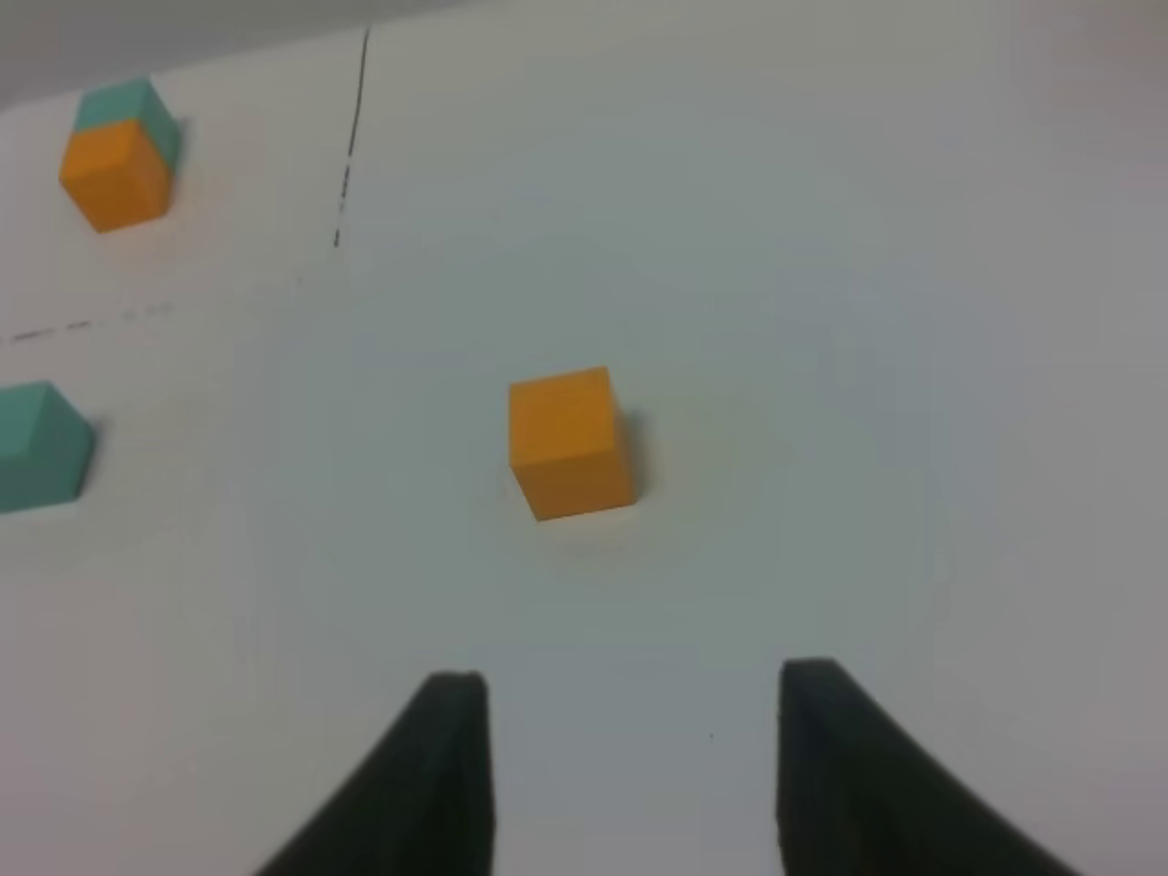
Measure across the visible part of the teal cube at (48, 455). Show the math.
Actual size ≈ 5.5 cm
Edge pixels: (48, 382), (48, 504)
Apparent size = 504 - 382 = 122 px
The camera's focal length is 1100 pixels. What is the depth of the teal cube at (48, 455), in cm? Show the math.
Distance = focal length · actual size / apparent size = 1100 · 5.5 / 122 = 49.6 cm
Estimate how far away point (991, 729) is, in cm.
35.1
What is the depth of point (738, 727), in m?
0.370
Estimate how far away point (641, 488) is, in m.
0.438
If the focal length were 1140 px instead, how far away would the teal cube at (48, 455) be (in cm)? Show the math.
Distance = focal length · actual size / apparent size = 1140 · 5.5 / 122 = 51.4 cm
